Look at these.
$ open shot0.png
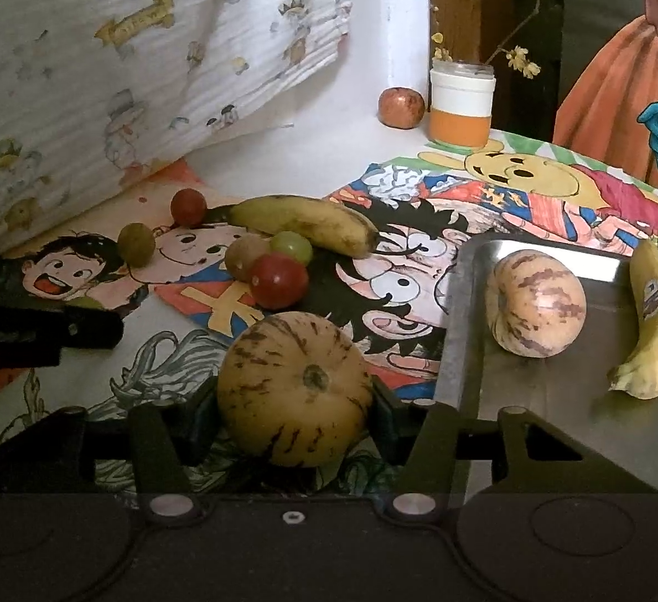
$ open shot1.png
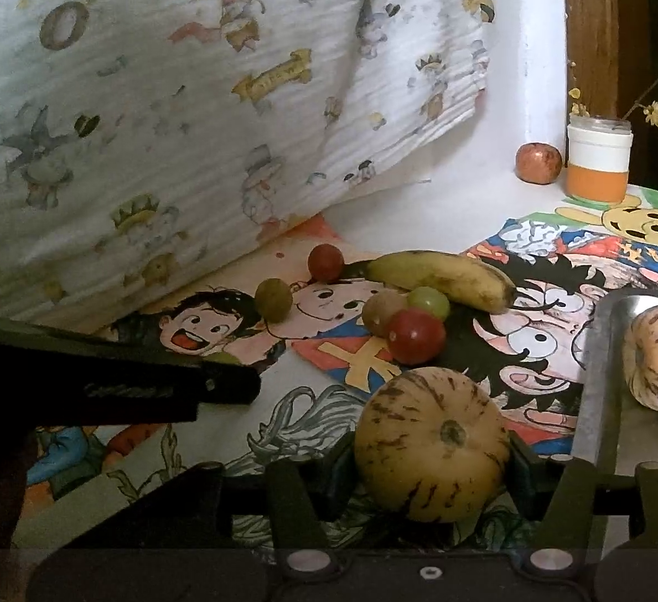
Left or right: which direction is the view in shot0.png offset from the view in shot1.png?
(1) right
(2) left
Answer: (1)
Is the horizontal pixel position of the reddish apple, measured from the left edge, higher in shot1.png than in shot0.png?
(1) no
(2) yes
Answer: (2)
